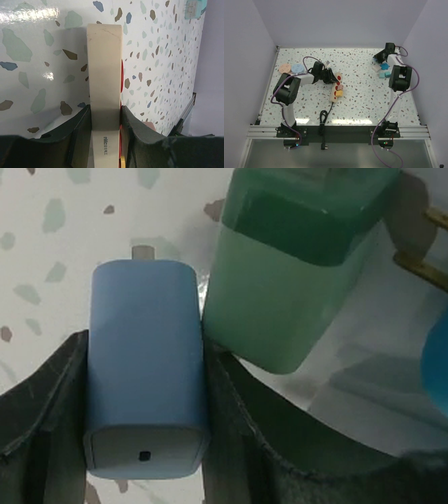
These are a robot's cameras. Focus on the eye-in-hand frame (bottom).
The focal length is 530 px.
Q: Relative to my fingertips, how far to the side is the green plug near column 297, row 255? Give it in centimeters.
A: Around 3.1 cm right.
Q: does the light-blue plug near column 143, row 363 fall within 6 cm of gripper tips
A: Yes.
